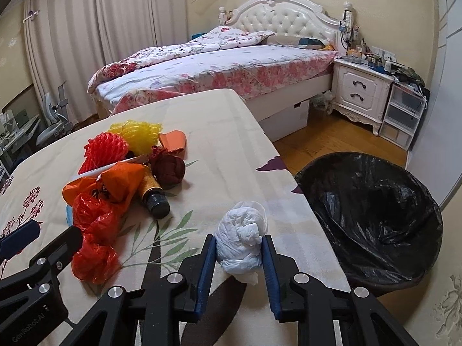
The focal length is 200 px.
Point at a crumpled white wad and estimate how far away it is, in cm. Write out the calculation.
Location: (240, 238)
Edge pixels: (215, 238), (261, 244)
Size in pixels = √((261 − 215)² + (244 − 238)²) = 46 px
Actual size ≈ 2.8 cm
Distance = focal length × actual size ÷ size in pixels = 200 × 2.8 ÷ 46 = 12.2 cm
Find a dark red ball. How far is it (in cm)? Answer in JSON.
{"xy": [167, 168], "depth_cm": 19.0}
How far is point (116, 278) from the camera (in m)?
0.133
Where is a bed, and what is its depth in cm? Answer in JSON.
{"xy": [223, 64], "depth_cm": 76.9}
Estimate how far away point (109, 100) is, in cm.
70.3
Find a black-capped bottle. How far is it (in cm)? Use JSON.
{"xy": [155, 196], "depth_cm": 17.1}
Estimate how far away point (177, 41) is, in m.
2.351
